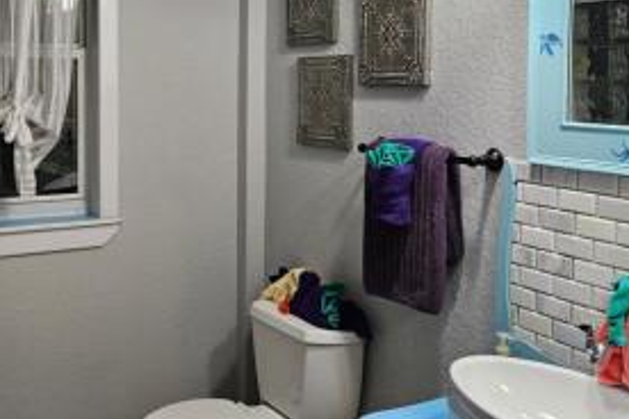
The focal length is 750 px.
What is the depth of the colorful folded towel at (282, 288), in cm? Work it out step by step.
Edges: (304, 267), (277, 308)
True size: about 16.8 cm
Apparent size = sqrt((304 - 277)^2 + (308 - 267)^2) = 49 px
Distance from the camera = focal length * true size / apparent size = 750 * 16.8 / 49 = 257.1 cm
